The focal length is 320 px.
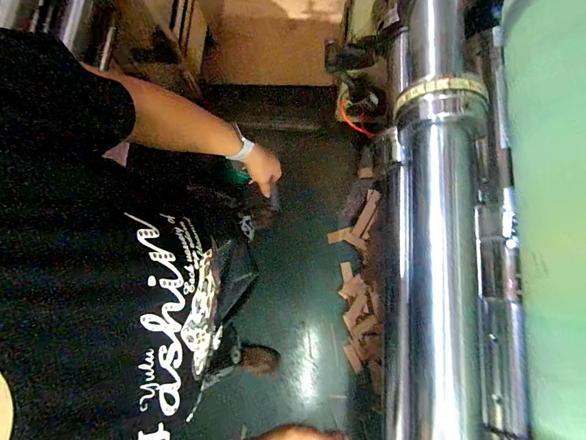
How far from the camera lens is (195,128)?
1.496ft

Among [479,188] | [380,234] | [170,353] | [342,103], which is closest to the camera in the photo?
[170,353]

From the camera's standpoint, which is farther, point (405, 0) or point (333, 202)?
point (333, 202)

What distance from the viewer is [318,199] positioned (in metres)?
1.43

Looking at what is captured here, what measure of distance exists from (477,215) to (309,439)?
1.620ft

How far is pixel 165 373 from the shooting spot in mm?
264

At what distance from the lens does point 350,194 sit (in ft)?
4.55

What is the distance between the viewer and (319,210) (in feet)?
4.68

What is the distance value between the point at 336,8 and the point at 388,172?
0.97 metres

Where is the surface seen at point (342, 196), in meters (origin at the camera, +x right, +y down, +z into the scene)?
(0.220, -0.103, 1.399)

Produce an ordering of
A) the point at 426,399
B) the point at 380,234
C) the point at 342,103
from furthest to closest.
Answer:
the point at 380,234, the point at 342,103, the point at 426,399

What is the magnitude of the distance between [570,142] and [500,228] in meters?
0.17

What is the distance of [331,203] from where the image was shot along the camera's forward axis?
4.645 feet

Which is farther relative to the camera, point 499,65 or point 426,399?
point 499,65

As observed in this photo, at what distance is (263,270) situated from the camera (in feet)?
4.69

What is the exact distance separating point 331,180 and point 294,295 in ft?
1.74

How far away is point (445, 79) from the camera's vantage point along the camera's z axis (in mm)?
456

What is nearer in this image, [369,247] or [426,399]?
[426,399]

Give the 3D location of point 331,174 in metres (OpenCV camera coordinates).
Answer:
(0.169, -0.201, 1.399)

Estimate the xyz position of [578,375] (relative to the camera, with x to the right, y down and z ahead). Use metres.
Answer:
(0.400, 0.218, 0.443)

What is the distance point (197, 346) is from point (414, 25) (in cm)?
64.8

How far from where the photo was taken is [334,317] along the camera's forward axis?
1.34m

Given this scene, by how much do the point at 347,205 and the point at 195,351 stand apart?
117.1 cm
